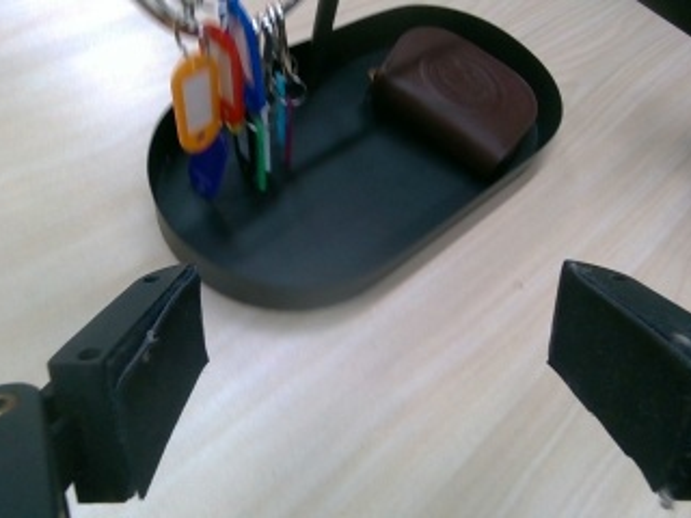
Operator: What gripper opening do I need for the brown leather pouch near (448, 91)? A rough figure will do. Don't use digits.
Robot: one hundred one millimetres
